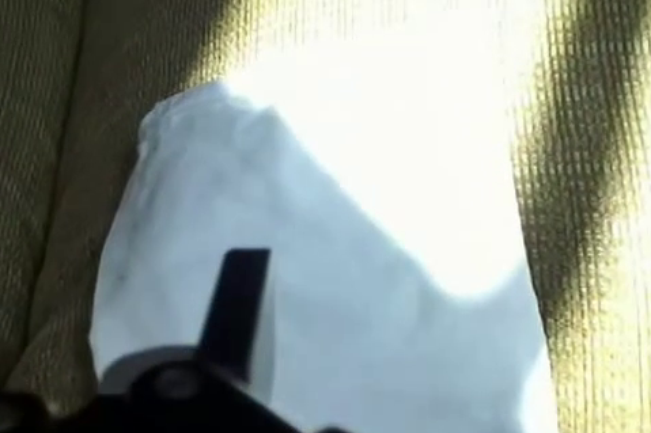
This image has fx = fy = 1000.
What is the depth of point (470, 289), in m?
0.395
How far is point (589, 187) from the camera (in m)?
0.410
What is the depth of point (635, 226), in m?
0.403
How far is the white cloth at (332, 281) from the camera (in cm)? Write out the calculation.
Physical size ≈ 17.8 cm
Edges: (92, 328), (522, 244)
Size in pixels = √((522 - 92)² + (328 - 244)²) = 438 px
Depth = focal length · physical size / size in pixels = 1000 · 17.8 / 438 = 40.6 cm
